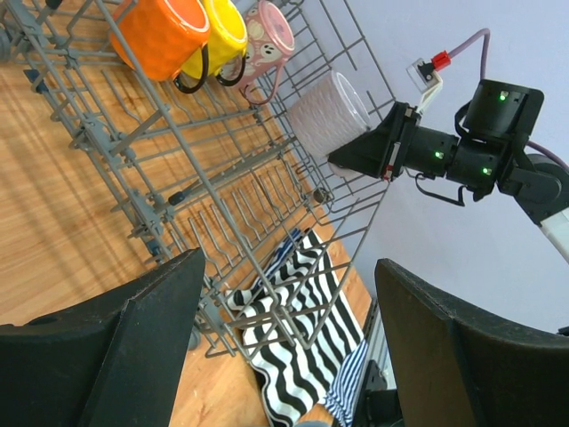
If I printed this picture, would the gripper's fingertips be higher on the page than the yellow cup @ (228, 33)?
no
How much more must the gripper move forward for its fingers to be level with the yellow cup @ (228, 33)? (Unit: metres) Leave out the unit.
0.384
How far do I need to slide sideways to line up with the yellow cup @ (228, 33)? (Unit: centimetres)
8.8 to the left
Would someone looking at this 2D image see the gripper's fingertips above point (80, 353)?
yes
